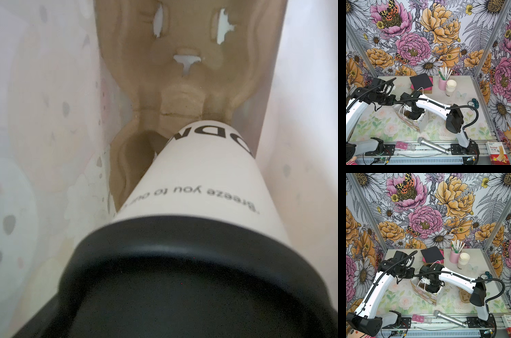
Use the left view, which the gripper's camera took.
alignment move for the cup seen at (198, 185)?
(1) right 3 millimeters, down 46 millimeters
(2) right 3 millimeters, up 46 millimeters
2
